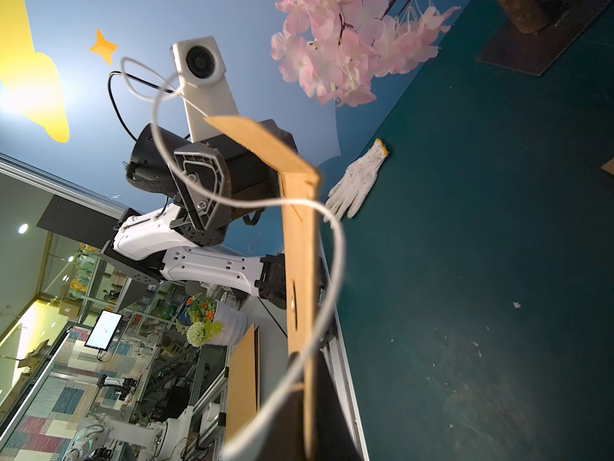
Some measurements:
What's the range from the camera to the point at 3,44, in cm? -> about 54.5 cm
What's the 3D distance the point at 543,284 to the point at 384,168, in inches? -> about 14.6 in
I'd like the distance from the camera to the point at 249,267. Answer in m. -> about 0.536 m
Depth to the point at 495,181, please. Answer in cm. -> about 36.8 cm
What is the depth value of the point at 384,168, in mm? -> about 601 mm
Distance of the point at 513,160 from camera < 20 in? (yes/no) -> yes
